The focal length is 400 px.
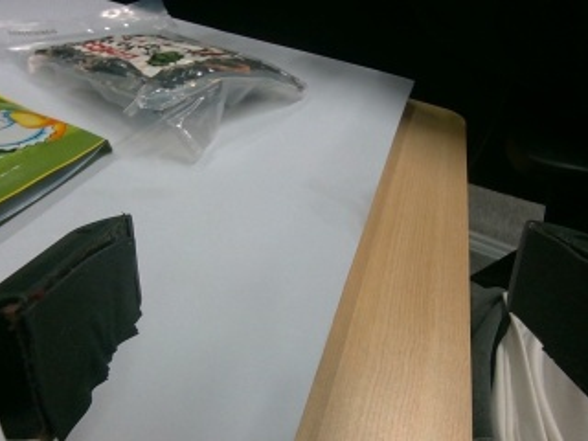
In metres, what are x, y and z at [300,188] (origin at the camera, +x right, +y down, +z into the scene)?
(0.004, -0.022, 0.272)

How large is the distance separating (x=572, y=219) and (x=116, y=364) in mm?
373

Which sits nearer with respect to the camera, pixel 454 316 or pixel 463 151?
pixel 454 316

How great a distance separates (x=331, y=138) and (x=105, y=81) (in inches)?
7.00

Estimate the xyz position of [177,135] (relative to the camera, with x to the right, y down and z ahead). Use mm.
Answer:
(-80, -58, 271)

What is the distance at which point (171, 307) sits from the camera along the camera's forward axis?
181mm

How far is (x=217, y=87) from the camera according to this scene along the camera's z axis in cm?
28.9

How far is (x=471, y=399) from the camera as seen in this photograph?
19.4 centimetres

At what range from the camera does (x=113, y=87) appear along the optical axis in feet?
0.922

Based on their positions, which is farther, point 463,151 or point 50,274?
point 463,151

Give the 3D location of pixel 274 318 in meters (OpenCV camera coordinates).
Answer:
(-0.009, 0.046, 0.187)

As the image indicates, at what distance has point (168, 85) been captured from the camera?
27.7cm

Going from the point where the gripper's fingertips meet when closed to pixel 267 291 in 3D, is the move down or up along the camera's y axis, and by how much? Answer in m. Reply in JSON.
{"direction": "down", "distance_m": 0.028}

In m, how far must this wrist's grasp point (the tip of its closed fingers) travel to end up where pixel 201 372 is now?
0.084

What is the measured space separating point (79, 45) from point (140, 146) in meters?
0.158

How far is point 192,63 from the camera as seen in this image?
1.030 ft

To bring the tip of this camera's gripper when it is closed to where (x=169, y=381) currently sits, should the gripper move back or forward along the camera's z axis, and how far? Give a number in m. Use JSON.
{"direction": "forward", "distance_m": 0.041}

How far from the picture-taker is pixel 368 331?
0.214 m

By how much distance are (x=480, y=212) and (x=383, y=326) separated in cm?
138.6

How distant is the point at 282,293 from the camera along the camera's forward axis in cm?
20.0

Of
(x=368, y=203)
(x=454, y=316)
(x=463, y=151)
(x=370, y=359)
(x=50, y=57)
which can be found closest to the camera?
(x=370, y=359)

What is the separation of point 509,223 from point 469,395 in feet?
4.636

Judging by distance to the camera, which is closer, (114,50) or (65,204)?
(65,204)

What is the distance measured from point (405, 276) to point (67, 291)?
0.716 feet

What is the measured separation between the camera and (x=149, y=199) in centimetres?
23.6

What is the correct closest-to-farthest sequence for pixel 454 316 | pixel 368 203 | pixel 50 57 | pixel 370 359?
pixel 370 359 < pixel 454 316 < pixel 368 203 < pixel 50 57

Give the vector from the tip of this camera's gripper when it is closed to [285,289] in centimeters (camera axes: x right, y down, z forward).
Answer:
(-1.2, 2.7, 8.8)
